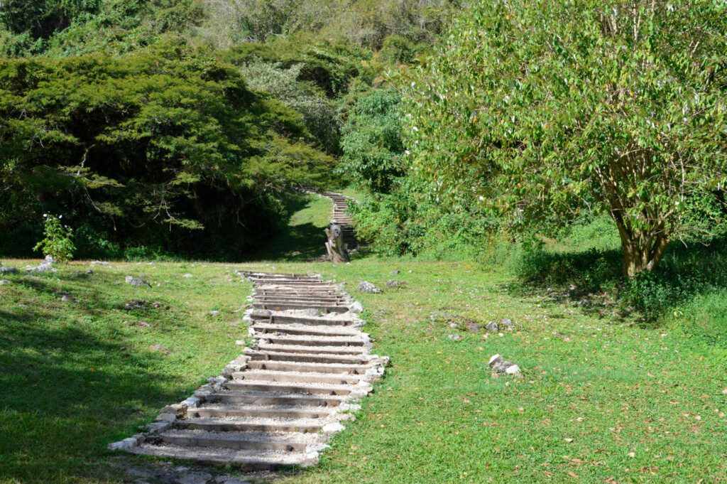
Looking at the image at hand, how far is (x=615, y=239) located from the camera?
20516 millimetres

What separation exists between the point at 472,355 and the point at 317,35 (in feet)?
148

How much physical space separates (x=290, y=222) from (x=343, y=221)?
187 inches

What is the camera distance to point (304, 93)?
136ft

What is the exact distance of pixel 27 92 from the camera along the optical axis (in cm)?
2428

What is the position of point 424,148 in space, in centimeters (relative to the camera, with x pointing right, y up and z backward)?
(137, 209, -1376)

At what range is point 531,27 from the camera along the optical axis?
12977mm

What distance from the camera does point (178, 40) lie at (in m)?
31.2

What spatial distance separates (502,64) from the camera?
42.2ft

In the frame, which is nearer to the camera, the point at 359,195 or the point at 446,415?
the point at 446,415

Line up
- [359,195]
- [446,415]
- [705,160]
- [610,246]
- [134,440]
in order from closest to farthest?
[134,440]
[446,415]
[705,160]
[610,246]
[359,195]

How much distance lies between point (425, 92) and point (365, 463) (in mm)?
8970

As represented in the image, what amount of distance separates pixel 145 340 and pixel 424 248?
15654 millimetres

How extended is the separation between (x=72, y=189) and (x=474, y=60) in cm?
1673

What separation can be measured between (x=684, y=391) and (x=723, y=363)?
1563 millimetres

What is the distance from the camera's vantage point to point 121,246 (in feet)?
84.0

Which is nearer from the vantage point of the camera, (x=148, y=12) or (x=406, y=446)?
(x=406, y=446)

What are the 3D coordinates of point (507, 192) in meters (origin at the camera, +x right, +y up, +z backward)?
(3.00, 1.02, -12.84)

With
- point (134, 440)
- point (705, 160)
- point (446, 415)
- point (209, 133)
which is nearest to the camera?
point (134, 440)

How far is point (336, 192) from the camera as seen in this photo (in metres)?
42.3

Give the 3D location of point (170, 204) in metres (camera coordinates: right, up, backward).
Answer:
(-7.97, 1.56, -25.55)

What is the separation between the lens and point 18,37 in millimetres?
51562

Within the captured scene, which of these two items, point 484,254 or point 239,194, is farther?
point 239,194
